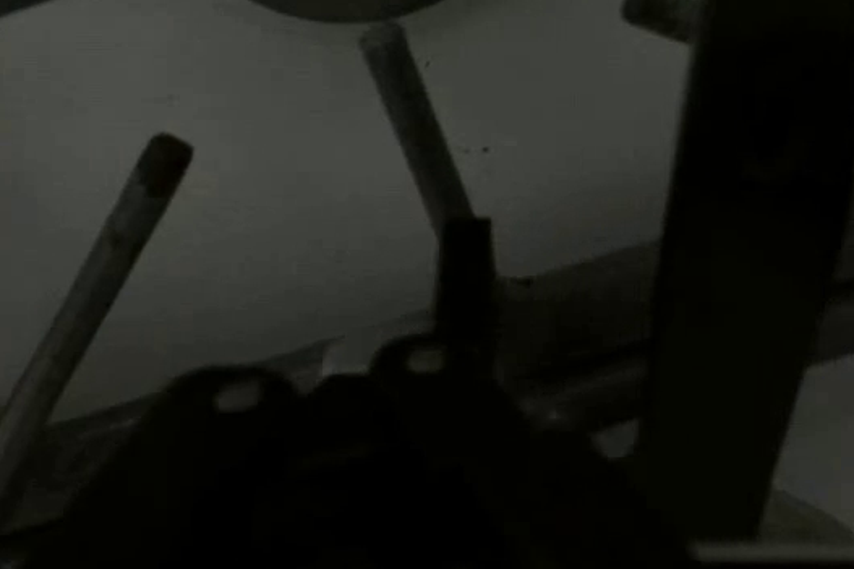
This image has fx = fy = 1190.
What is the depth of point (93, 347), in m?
0.251
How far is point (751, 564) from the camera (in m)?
0.097
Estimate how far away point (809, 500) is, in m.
0.283
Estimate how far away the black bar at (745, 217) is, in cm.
15.1
